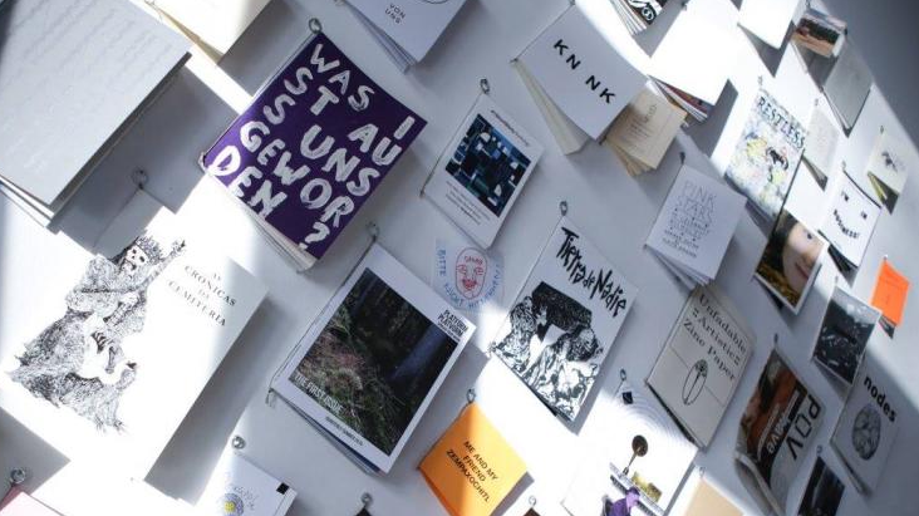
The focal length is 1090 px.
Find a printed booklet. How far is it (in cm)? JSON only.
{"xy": [310, 148], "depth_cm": 120.0}
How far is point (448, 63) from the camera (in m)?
1.363
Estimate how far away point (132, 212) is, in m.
1.116
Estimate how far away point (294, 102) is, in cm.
119.7
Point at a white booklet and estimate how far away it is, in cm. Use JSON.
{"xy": [124, 342], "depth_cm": 109.5}
